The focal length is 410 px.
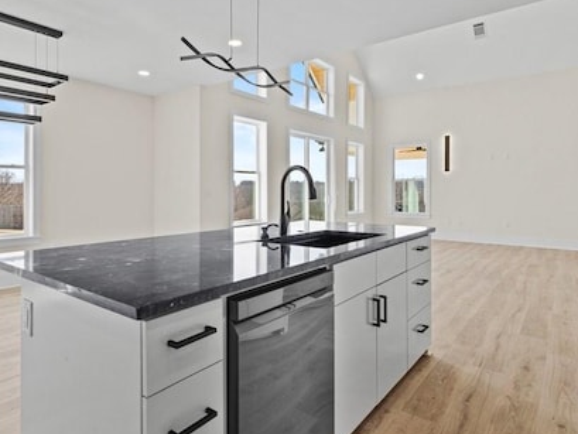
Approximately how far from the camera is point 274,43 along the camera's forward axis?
3.98 metres

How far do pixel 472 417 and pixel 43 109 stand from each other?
5.11m

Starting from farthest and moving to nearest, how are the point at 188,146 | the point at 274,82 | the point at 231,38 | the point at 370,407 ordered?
the point at 188,146 > the point at 231,38 > the point at 274,82 > the point at 370,407

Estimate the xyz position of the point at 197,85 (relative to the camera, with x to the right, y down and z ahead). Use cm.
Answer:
(-127, -180, 536)

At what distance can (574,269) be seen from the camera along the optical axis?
20.3ft

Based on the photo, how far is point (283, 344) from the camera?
1392 mm

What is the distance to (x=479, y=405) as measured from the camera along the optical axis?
2.34 meters

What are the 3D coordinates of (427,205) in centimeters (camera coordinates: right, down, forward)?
(303, -29, 945)

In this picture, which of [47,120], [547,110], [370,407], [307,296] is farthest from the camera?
[547,110]

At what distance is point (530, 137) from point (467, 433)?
7724 millimetres

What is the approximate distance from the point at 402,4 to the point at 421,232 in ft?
6.27

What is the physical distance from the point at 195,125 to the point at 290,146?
2195 mm

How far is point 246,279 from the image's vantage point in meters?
1.23

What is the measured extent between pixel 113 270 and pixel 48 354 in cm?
32

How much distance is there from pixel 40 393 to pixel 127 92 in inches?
201

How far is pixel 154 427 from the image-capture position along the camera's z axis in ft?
3.28

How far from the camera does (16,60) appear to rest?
4.03m

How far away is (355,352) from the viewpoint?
6.26 feet

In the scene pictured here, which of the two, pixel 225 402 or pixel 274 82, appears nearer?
pixel 225 402

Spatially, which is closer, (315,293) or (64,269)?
(64,269)

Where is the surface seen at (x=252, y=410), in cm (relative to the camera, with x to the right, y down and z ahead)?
(-12, 58, 127)

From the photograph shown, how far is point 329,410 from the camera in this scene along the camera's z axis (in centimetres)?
171

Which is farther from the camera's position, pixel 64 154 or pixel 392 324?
pixel 64 154
